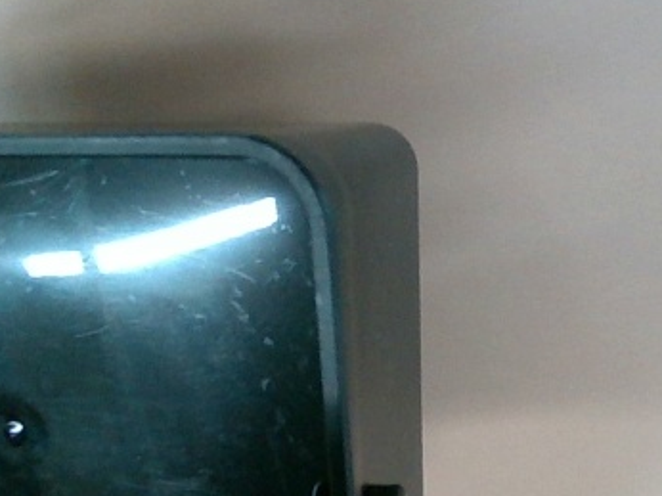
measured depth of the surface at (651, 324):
38.2 centimetres
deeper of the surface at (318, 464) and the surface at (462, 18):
the surface at (462, 18)
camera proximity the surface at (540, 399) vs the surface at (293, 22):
the surface at (293, 22)
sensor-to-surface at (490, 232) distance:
37.6 centimetres
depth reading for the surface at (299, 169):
12.6 centimetres
